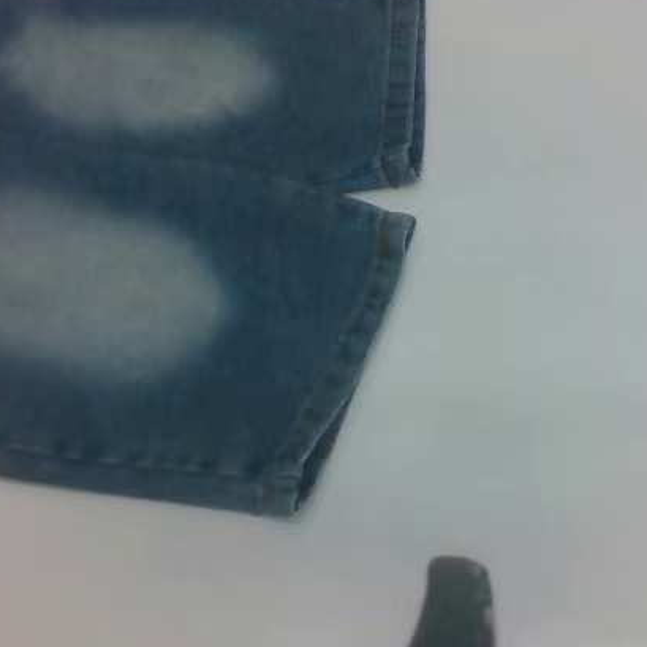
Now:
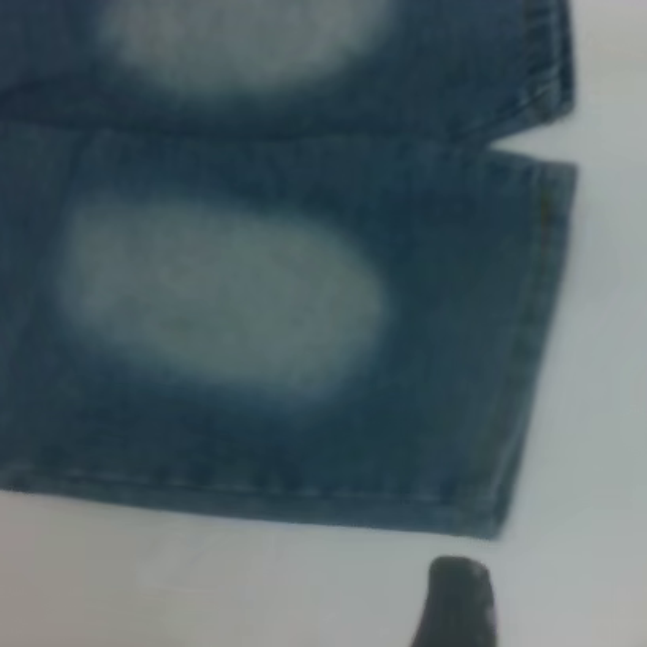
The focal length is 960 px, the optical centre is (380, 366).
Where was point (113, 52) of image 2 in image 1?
[5, 79]
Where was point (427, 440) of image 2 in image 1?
[242, 423]
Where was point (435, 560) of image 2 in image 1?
[230, 533]
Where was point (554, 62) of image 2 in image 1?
[406, 141]
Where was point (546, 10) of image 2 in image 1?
[404, 105]
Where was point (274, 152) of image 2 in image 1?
[141, 168]
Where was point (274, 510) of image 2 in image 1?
[70, 473]
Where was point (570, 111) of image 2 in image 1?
[415, 181]
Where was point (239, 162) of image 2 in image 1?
[106, 171]
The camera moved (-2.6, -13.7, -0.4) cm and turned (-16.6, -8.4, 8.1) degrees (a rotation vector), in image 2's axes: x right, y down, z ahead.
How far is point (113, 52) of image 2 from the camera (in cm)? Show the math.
Same point in image 1: (5, 79)
Lens distortion: small
With the camera's turn undone = (5, 79) rotated by (16.6, 8.4, -8.1) degrees = (63, -183)
Shift in y = -183 - 52 = -235 px
Pixels from centre = -183 - 366 = -549 px
Depth = (focal length × move down - pixels from centre × move ahead) / shift = (960 × (-13.7) - (-549) × (-0.4)) / (-235) = (-13152 - 219.6) / (-235) = -13371.6 / (-235) = 56.9 cm
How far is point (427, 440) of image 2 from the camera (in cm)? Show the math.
Same point in image 1: (242, 423)
Lens distortion: small
With the camera's turn undone = (242, 423) rotated by (16.6, 8.4, -8.1) degrees = (372, 151)
Shift in y = 151 - 440 = -289 px
Pixels from centre = 151 - 366 = -215 px
Depth = (focal length × move down - pixels from centre × move ahead) / shift = (960 × (-13.7) - (-215) × (-0.4)) / (-289) = (-13152 - 86) / (-289) = -13238 / (-289) = 45.8 cm
